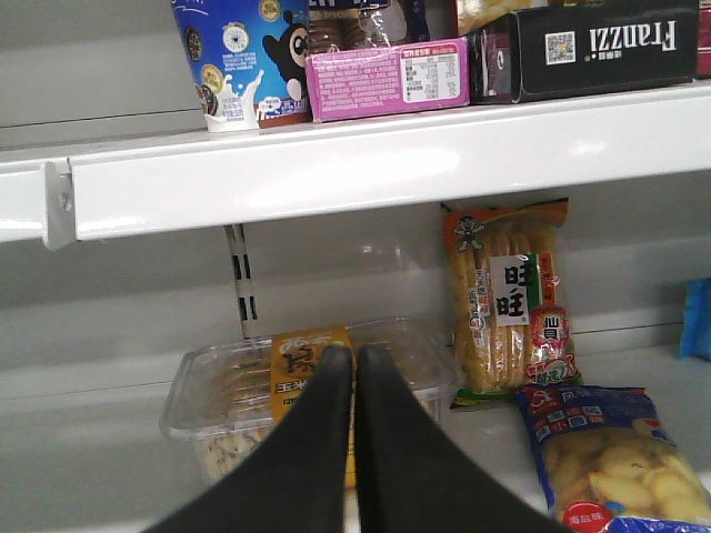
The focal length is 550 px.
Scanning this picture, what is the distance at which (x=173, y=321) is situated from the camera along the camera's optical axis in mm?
614

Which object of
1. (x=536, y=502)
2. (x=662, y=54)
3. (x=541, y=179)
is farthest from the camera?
(x=536, y=502)

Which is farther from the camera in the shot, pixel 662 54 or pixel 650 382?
pixel 650 382

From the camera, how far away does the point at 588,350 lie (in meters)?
0.637

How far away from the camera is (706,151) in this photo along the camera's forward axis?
0.213 m

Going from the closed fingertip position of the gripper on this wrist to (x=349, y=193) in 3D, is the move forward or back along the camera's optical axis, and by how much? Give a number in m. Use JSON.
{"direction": "forward", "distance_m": 0.088}

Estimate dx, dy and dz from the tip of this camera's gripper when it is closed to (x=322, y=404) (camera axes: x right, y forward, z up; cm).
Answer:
(-0.5, -3.1, 0.4)

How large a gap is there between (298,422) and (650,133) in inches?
7.50

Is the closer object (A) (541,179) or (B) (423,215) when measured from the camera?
(A) (541,179)

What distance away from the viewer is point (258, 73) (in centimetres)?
32.2

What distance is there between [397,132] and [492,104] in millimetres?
87

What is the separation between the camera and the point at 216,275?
0.604 metres

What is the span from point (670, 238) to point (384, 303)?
0.331 metres

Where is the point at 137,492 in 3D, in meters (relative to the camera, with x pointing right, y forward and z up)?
(-0.195, 0.490, -0.220)

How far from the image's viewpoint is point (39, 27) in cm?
53.2

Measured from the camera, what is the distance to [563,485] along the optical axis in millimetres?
393

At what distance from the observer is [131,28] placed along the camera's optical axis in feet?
1.766

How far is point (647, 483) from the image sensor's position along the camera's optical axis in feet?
1.230

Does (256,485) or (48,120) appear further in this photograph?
(48,120)

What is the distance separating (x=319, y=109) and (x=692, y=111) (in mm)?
172

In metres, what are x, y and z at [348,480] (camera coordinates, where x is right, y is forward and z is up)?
(-0.006, 0.424, -0.181)

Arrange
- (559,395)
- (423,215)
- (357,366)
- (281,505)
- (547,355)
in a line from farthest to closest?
(423,215), (547,355), (559,395), (357,366), (281,505)

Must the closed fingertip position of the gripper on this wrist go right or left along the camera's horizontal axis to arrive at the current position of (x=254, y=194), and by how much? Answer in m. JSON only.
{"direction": "left", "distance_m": 0.038}

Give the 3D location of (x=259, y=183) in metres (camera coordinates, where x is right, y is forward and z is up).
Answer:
(-0.036, 0.207, 0.024)

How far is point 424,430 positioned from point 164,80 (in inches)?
21.55

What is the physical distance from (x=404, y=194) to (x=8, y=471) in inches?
21.52

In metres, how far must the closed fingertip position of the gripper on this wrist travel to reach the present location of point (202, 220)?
0.111
